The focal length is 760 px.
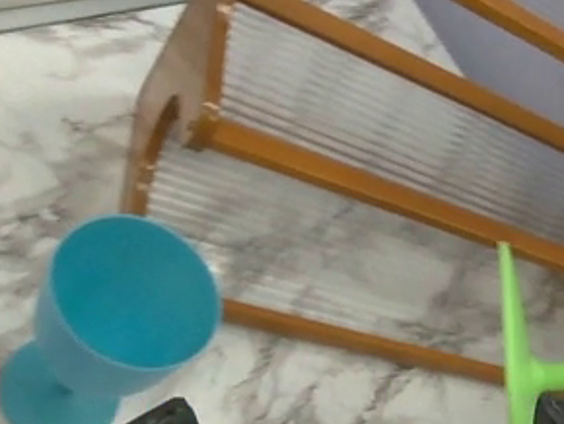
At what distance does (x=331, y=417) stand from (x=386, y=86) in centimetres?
32.4

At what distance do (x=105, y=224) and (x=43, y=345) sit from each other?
67 mm

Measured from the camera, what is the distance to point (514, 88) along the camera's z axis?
0.857 metres

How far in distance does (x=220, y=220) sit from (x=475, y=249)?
0.273m

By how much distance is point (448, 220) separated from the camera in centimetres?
52.2

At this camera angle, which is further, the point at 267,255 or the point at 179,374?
the point at 267,255

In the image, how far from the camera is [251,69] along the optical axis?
26.85 inches

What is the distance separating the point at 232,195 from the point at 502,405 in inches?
12.19

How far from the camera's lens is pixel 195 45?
50.7 cm

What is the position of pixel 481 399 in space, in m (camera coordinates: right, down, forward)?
(0.181, 0.170, 0.664)

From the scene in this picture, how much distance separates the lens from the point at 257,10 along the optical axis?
1.778 ft

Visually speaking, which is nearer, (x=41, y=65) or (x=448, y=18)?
(x=41, y=65)

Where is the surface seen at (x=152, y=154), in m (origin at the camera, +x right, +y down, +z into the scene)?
(-0.089, -0.039, 0.570)

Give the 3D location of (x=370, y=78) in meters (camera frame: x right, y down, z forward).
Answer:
(0.085, -0.124, 0.737)

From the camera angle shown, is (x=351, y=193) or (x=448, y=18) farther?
(x=448, y=18)

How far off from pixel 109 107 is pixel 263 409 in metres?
0.265

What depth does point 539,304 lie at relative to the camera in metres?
0.761

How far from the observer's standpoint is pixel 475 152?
75.7 cm

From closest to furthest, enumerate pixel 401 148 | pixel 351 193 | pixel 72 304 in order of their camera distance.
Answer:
pixel 72 304 < pixel 351 193 < pixel 401 148

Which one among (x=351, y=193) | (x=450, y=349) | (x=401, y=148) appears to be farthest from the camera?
(x=401, y=148)

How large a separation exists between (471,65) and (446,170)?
204mm

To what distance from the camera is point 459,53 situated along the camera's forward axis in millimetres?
899

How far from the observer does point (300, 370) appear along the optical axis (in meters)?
0.597
